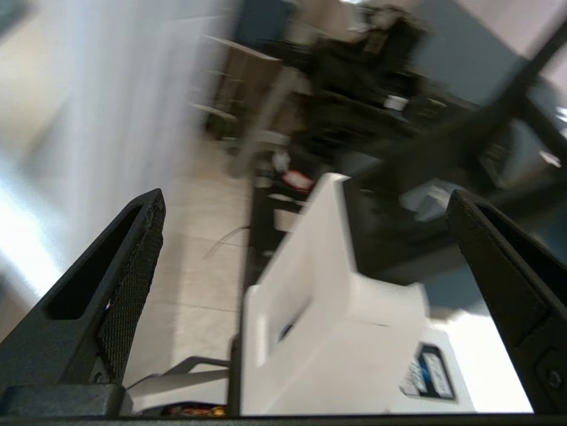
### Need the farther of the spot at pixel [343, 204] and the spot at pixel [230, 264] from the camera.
The spot at pixel [230, 264].

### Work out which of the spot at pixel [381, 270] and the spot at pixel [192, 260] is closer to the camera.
The spot at pixel [381, 270].

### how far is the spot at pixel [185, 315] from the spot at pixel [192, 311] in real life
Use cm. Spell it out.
Three centimetres.

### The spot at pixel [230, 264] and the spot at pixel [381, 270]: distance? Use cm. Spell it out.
One hundred fifty centimetres.

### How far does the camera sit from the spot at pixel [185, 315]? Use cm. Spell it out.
One hundred forty-seven centimetres.

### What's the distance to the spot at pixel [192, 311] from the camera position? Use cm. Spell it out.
One hundred fifty centimetres.

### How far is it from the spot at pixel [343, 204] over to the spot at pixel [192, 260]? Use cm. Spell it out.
One hundred thirty-nine centimetres.

